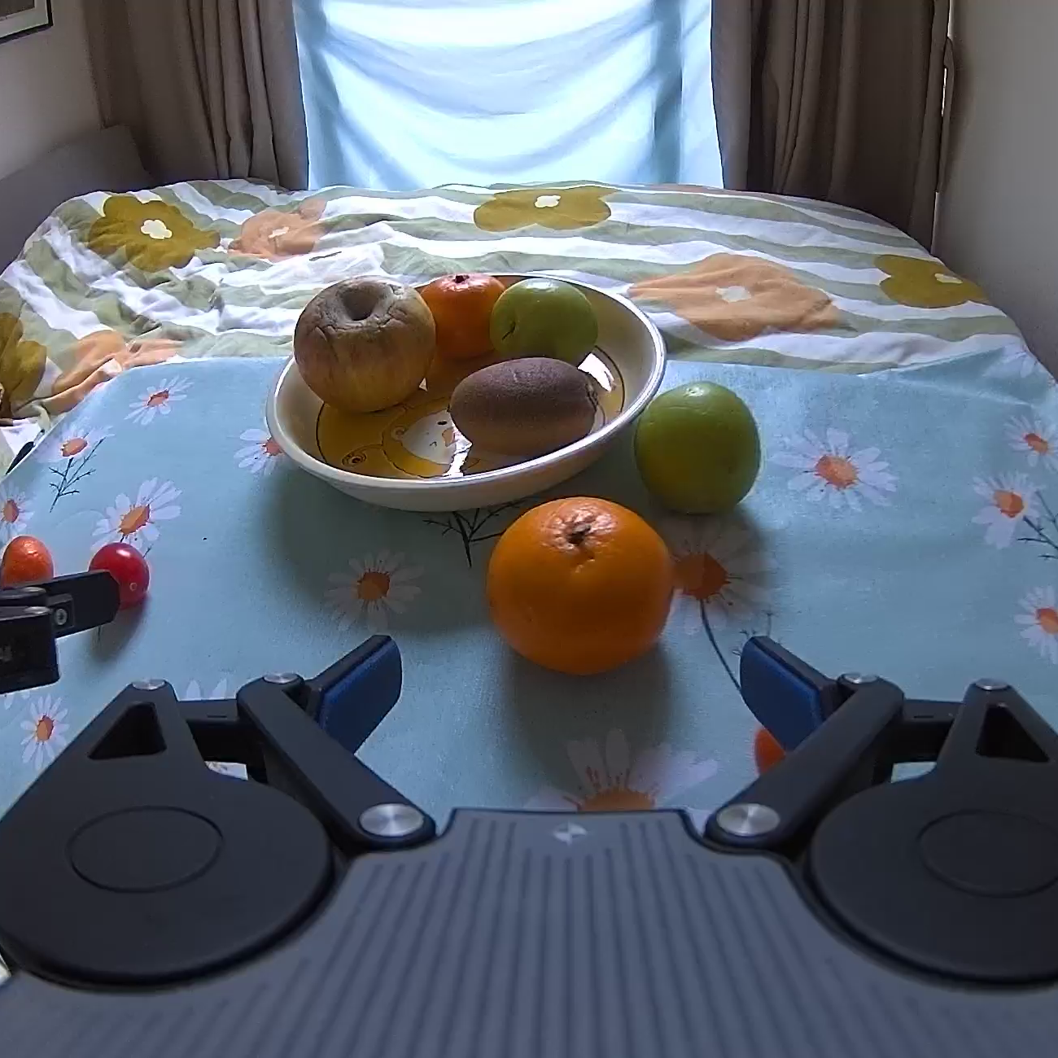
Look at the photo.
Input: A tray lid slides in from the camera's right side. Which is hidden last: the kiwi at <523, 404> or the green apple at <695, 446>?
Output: the kiwi
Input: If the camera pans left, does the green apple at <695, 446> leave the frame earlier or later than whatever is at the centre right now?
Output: earlier
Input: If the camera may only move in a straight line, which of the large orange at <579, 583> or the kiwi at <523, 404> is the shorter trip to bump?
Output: the large orange
